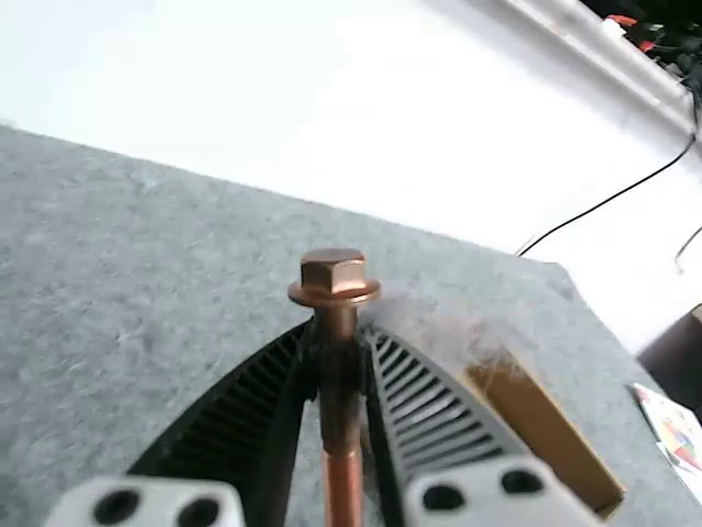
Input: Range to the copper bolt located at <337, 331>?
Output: 11.4 cm
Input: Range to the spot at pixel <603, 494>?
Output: 33.0 cm
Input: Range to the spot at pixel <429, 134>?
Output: 48.2 cm
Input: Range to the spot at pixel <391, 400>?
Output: 9.6 cm
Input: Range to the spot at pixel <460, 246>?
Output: 59.9 cm
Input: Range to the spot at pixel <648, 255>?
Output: 74.7 cm
